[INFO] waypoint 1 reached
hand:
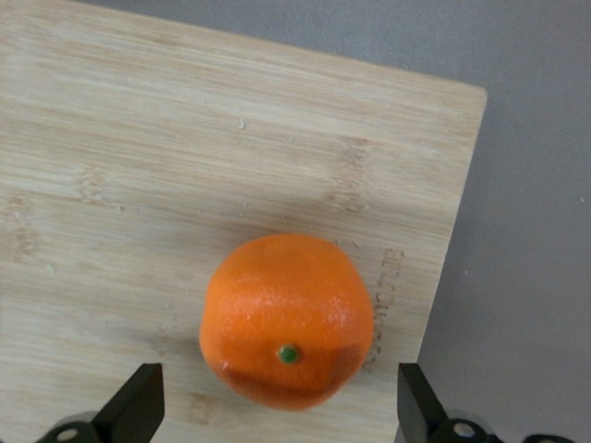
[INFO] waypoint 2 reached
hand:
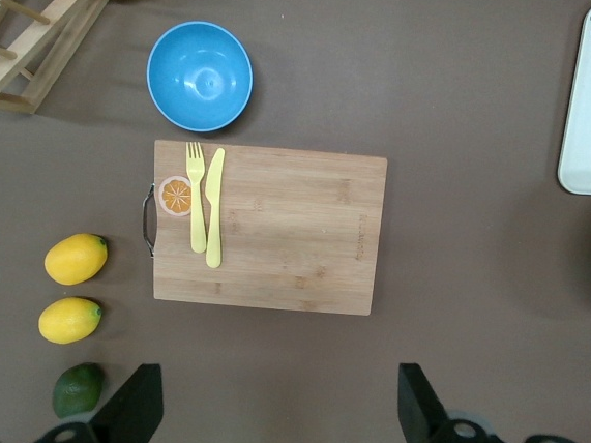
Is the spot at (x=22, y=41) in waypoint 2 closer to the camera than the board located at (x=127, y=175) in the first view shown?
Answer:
no
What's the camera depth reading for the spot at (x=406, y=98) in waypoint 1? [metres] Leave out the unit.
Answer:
0.18
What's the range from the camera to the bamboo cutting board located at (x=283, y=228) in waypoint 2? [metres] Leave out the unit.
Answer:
0.59
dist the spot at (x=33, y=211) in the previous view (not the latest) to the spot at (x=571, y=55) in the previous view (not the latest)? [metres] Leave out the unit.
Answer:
0.28
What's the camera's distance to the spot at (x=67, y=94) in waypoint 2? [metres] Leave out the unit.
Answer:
0.57
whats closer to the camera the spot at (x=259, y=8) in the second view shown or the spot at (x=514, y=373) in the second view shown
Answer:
spot at (x=259, y=8) in the second view shown
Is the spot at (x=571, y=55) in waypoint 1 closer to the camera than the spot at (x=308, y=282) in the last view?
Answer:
yes
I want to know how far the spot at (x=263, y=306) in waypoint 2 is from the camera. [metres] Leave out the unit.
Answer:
0.61
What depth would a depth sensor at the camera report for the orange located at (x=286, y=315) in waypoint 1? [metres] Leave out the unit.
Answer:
0.15
